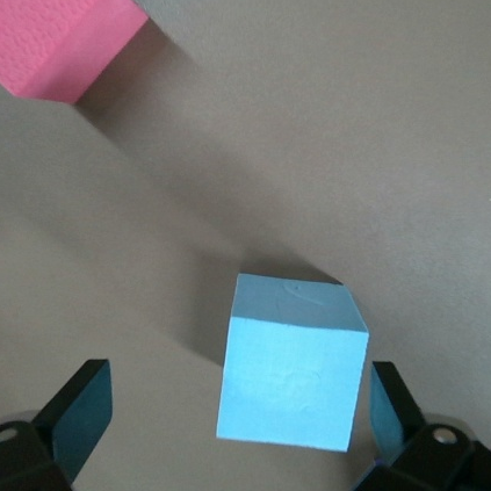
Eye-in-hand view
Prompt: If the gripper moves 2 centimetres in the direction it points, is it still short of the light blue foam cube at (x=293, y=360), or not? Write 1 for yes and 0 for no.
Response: 1

